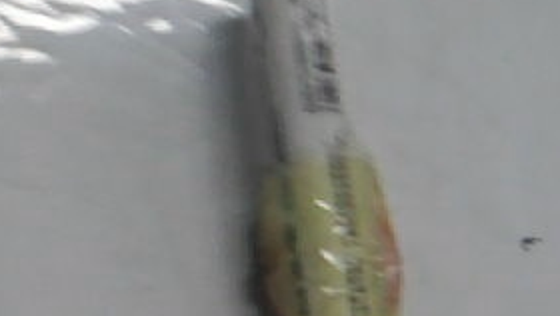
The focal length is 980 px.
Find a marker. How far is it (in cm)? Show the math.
Location: (329, 243)
Edges: (264, 272), (394, 239)
Span in pixels = √((394 − 264)² + (272 − 239)²) = 134 px
Real span ≈ 2.6 cm
Depth = focal length × real span ÷ span in pixels = 980 × 2.6 ÷ 134 = 19.0 cm
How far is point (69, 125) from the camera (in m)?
0.197
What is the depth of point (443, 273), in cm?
22.1
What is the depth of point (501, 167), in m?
0.229
